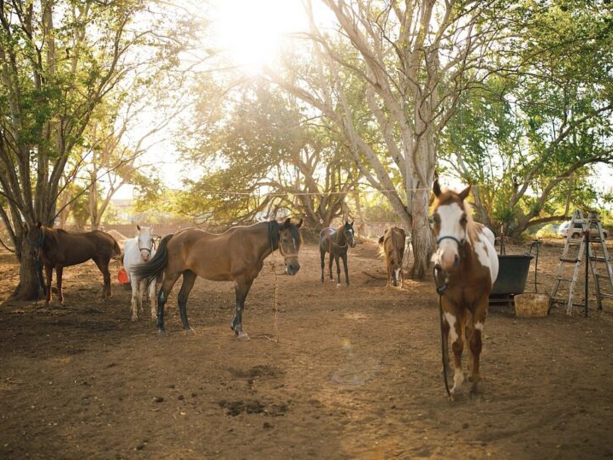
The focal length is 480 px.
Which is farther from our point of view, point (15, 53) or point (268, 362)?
point (15, 53)

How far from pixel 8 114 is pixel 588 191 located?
2208cm

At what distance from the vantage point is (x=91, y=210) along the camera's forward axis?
88.3 feet

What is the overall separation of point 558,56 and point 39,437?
1151 cm

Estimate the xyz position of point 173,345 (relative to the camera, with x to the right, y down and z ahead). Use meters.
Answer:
(-2.00, 1.74, 7.15)

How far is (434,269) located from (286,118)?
18730mm

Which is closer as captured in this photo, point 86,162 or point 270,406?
point 270,406

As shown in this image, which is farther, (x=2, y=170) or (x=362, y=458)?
(x=2, y=170)

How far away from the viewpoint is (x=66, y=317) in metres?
9.47

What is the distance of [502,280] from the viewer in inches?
347

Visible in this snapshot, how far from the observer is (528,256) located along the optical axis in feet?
28.2

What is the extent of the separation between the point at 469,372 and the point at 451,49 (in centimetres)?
744

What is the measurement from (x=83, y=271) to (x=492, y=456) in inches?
658

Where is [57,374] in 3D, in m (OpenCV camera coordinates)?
(-3.04, 1.77, 5.85)

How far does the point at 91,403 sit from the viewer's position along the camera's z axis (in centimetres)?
493

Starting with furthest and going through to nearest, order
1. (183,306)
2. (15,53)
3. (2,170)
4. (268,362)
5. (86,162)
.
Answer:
(86,162), (2,170), (15,53), (183,306), (268,362)

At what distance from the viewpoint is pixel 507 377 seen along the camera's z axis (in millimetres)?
5360

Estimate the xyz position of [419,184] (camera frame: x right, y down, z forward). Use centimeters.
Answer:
(304, -123, 1277)

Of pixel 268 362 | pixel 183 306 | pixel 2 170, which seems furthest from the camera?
pixel 2 170

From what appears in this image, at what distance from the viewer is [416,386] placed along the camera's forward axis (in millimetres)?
5201

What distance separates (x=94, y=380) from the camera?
5.62m

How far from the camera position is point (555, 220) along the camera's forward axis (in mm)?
26027

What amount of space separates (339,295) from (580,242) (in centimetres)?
548
